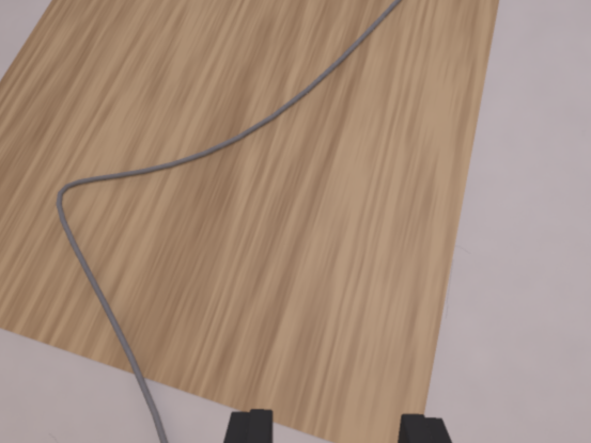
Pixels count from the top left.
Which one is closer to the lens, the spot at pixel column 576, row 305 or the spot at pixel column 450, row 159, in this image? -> the spot at pixel column 576, row 305
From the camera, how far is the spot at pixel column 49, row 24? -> approximately 0.411 metres
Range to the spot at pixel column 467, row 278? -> approximately 0.257 metres
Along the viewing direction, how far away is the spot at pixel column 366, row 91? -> approximately 0.319 metres
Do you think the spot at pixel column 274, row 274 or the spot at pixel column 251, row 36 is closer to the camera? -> the spot at pixel column 274, row 274
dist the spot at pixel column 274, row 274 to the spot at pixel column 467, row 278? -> approximately 0.113 metres
